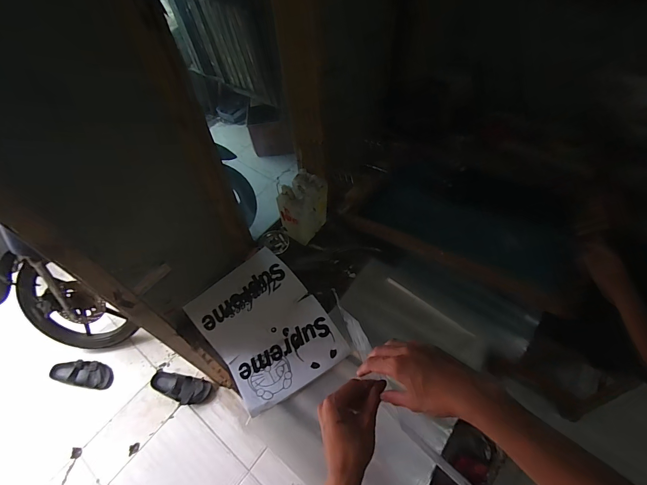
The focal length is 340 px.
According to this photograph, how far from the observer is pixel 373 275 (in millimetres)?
1037

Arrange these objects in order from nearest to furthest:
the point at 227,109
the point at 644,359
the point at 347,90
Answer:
1. the point at 644,359
2. the point at 347,90
3. the point at 227,109

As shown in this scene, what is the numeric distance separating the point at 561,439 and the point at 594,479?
38 mm

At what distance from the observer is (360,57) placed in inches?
45.89

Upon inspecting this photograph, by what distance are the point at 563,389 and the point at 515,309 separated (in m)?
0.815

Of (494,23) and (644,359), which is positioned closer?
(644,359)

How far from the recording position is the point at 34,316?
58.62 inches

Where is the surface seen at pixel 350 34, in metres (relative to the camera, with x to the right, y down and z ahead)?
(0.091, -0.693, 1.118)

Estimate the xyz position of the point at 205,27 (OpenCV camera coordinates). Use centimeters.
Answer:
(-65.6, -119.1, 186.3)

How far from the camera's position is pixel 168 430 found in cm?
144.7

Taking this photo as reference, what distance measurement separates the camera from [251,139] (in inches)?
90.10

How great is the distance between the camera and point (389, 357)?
451 millimetres

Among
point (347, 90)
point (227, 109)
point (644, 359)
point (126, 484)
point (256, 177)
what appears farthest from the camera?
point (227, 109)

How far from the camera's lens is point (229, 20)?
1.766m

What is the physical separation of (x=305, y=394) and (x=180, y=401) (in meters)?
0.908

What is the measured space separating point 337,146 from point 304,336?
664 mm

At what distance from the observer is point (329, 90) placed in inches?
44.94

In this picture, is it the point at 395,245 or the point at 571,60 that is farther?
the point at 571,60

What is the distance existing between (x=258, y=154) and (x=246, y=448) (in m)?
1.718

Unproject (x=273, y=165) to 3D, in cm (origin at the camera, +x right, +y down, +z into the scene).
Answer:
(-34.2, -53.3, 231.3)

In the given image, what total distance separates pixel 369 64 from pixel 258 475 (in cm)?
160.3

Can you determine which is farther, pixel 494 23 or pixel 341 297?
pixel 494 23

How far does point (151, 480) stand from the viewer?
53.24 inches
